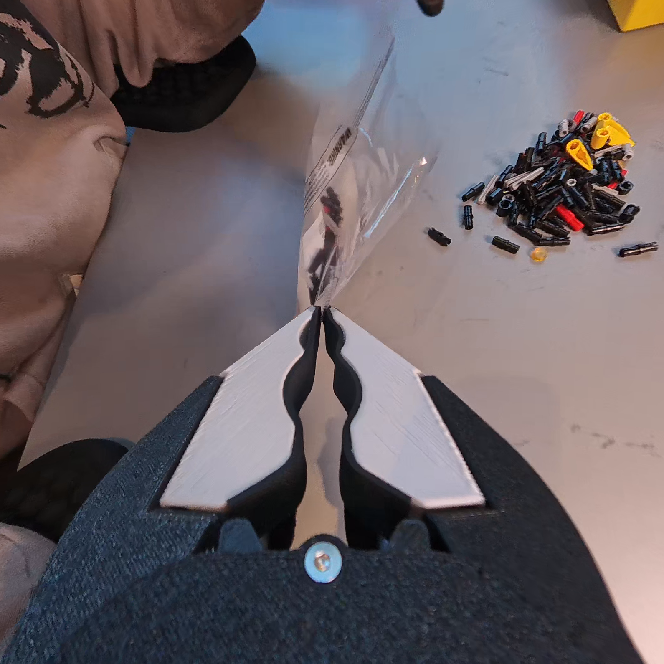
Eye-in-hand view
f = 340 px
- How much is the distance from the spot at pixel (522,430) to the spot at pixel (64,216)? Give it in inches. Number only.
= 13.4
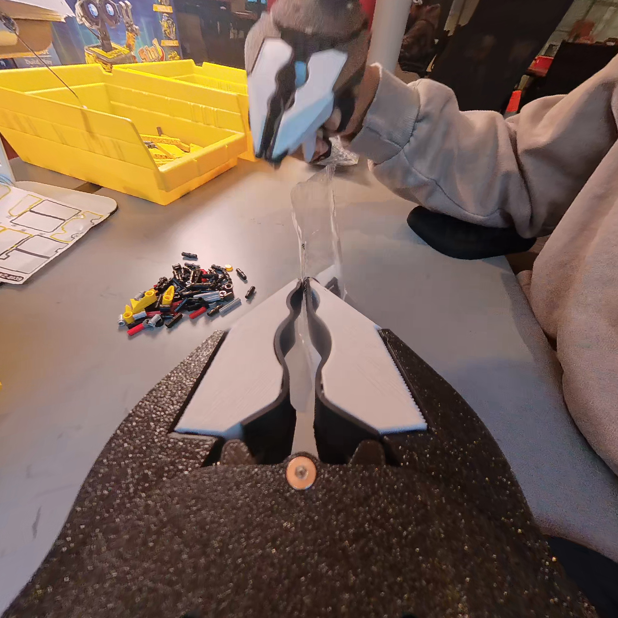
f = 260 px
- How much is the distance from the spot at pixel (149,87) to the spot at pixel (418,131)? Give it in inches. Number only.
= 18.3
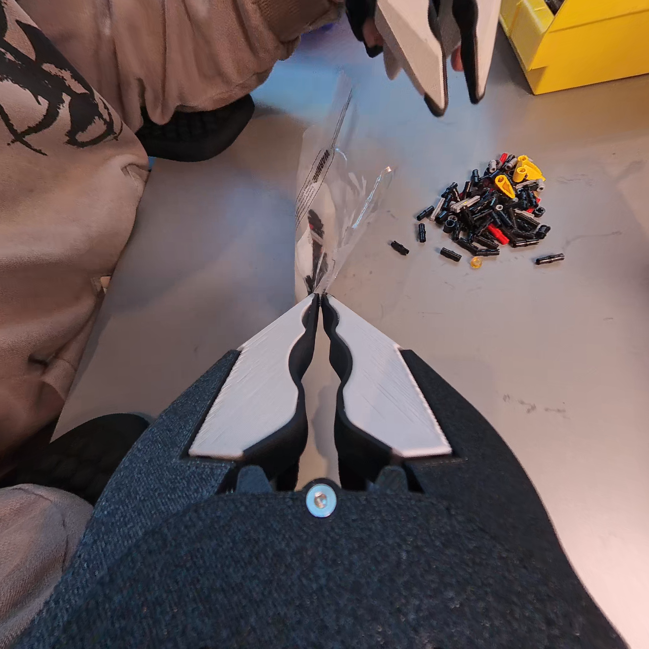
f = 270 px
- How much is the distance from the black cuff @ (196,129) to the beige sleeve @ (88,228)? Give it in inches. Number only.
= 6.6
